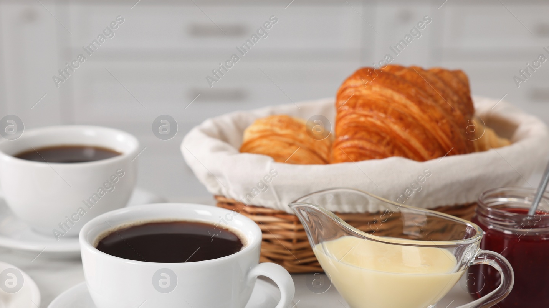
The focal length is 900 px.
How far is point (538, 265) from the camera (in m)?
0.571
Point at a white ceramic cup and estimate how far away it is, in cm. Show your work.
Pixel: (179, 285)
Edges: (85, 272), (293, 291)
Span in the image = sqrt((293 - 85)**2 + (291 - 272)**2) = 209 px
Real span ~ 12.1 cm
Depth = focal length * real span / span in the image = 900 * 12.1 / 209 = 52.1 cm
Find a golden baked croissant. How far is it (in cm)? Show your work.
Pixel: (402, 114)
Edges: (336, 121), (473, 108)
Span in the image = sqrt((473 - 336)**2 + (121 - 108)**2) = 138 px
Real span ~ 10.5 cm
Depth = focal length * real span / span in the image = 900 * 10.5 / 138 = 68.5 cm
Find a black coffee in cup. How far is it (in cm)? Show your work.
Pixel: (171, 241)
Edges: (96, 245), (241, 241)
Span in the image = sqrt((241 - 96)**2 + (245 - 241)**2) = 145 px
Real span ~ 8.9 cm
Depth = focal length * real span / span in the image = 900 * 8.9 / 145 = 55.2 cm
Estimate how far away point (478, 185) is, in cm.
62.5
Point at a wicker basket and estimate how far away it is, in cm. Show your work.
Pixel: (294, 235)
Edges: (217, 205), (471, 218)
Span in the image = sqrt((471 - 217)**2 + (218 - 205)**2) = 254 px
Real span ~ 18.2 cm
Depth = focal length * real span / span in the image = 900 * 18.2 / 254 = 64.5 cm
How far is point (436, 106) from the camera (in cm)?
67.9
